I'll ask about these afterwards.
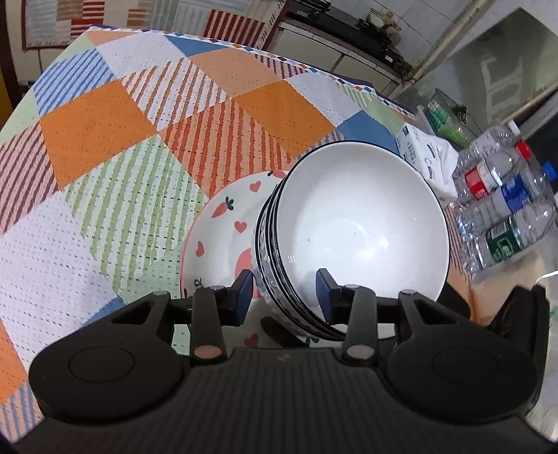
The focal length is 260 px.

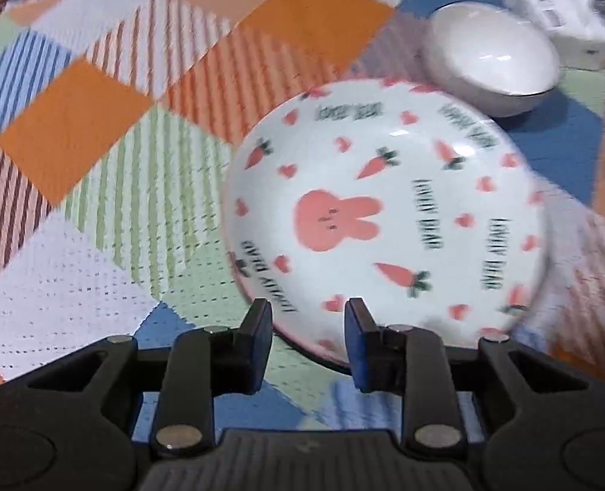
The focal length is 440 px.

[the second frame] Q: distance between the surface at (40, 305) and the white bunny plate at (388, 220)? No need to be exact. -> About 25 cm apart.
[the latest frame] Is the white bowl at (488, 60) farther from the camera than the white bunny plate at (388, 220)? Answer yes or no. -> Yes.
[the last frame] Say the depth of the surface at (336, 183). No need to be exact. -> Around 29 cm.
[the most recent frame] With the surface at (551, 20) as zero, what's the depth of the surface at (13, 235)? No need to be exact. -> Approximately -5 cm.
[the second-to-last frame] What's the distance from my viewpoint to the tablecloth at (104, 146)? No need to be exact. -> Close to 22 cm.
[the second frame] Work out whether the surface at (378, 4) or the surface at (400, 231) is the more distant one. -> Looks like the surface at (378, 4).
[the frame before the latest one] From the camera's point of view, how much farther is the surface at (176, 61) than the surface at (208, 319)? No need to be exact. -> It's 25 cm farther away.
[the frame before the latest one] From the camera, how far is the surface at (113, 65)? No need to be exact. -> Around 27 cm.
